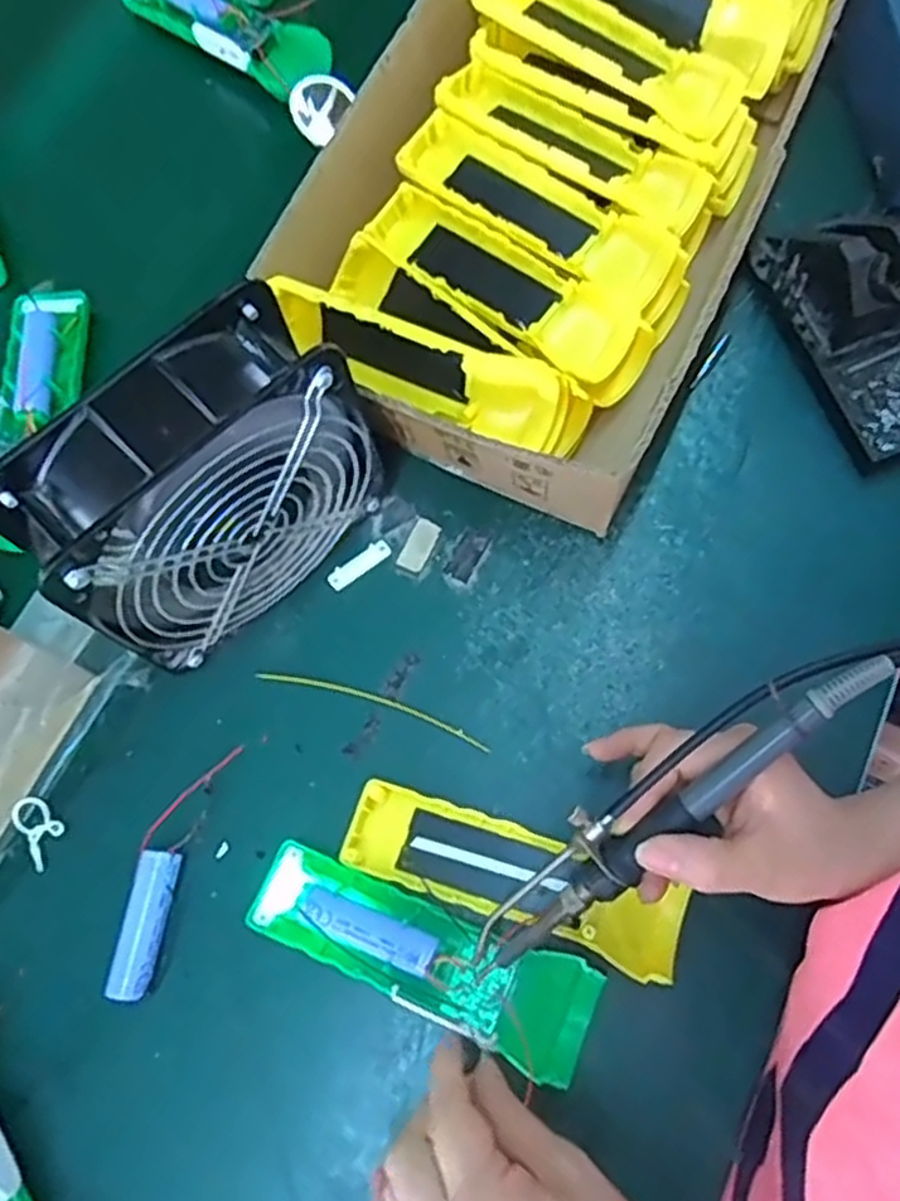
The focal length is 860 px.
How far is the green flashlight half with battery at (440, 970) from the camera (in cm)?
39.2
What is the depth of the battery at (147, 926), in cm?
40.5
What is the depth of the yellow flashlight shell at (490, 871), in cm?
40.6
